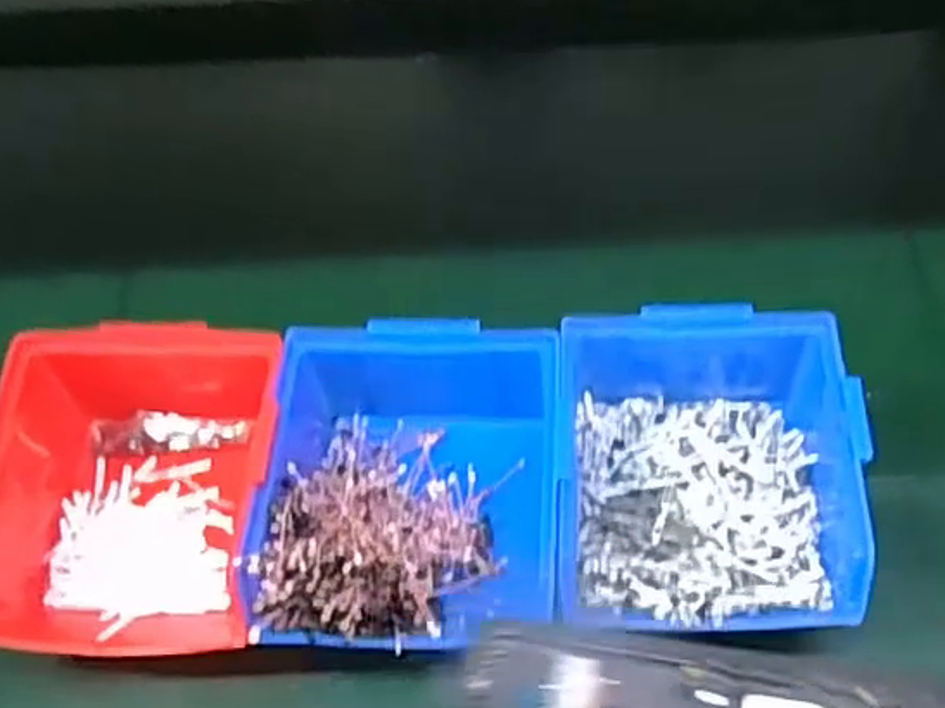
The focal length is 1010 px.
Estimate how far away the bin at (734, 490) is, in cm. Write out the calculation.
Opposite edges: (714, 304), (714, 633)
True size: about 14.4 cm
Size in pixels = 633 - 304 = 329 px
Distance = focal length * true size / size in pixels = 1010 * 14.4 / 329 = 44.2 cm
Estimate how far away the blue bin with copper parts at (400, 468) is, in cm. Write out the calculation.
Opposite edges: (400, 321), (400, 654)
True size: about 14.7 cm
Size in pixels = 654 - 321 = 333 px
Distance = focal length * true size / size in pixels = 1010 * 14.7 / 333 = 44.6 cm
